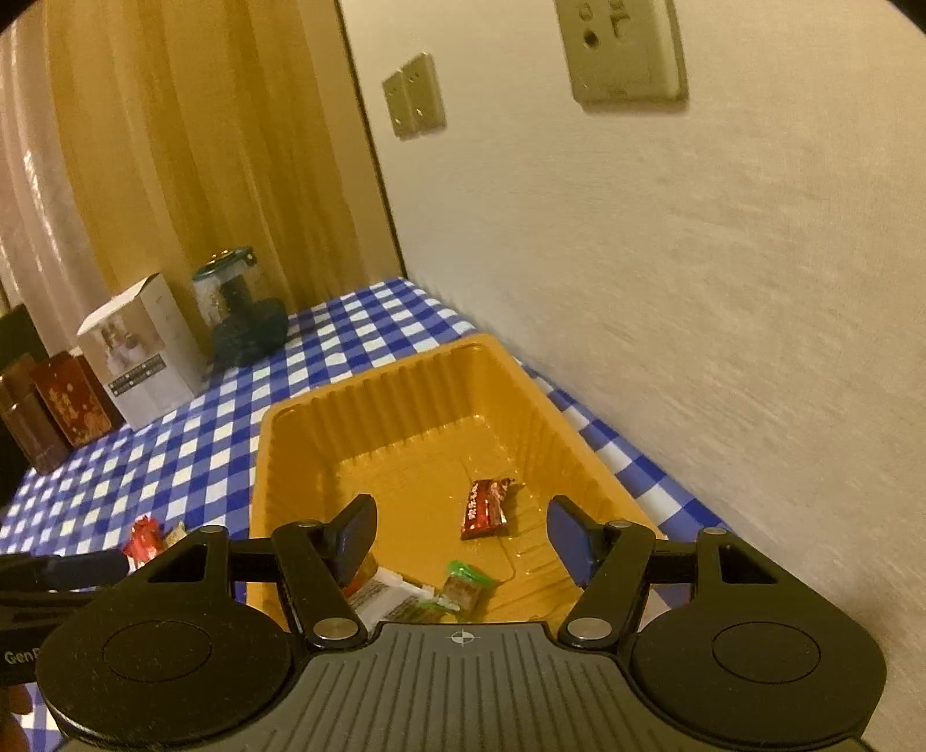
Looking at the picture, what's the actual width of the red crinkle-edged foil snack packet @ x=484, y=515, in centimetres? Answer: Around 2.6 centimetres.
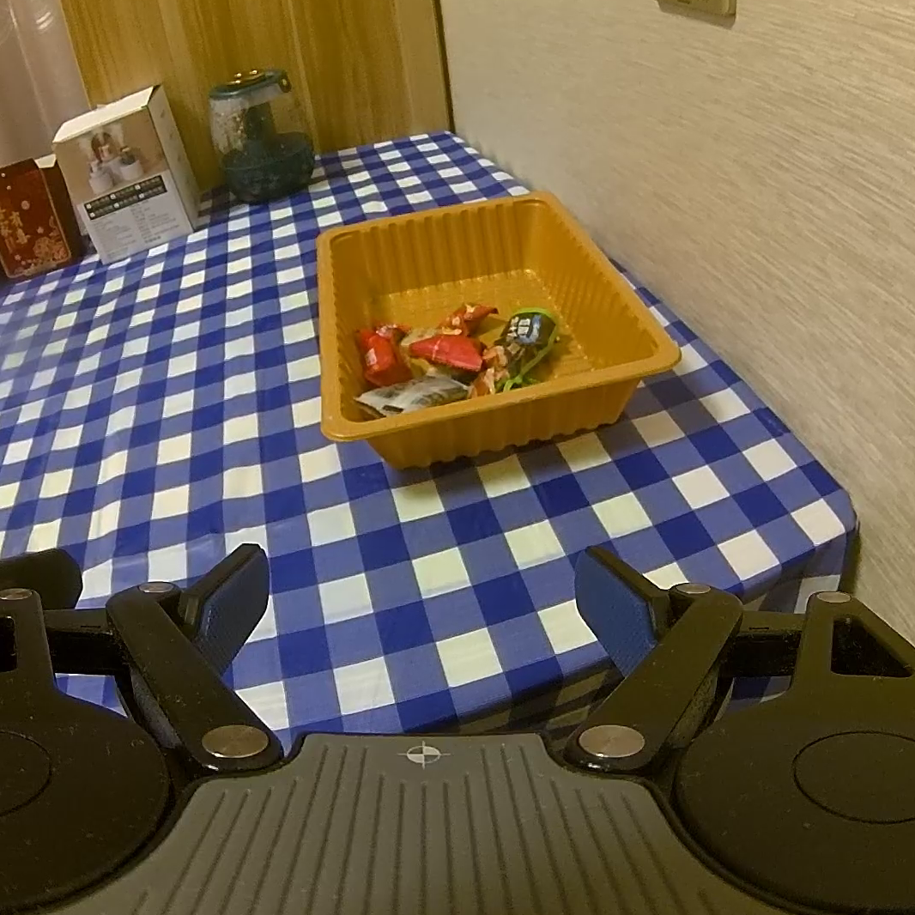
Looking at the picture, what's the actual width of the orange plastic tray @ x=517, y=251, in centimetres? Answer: Around 21.5 centimetres.
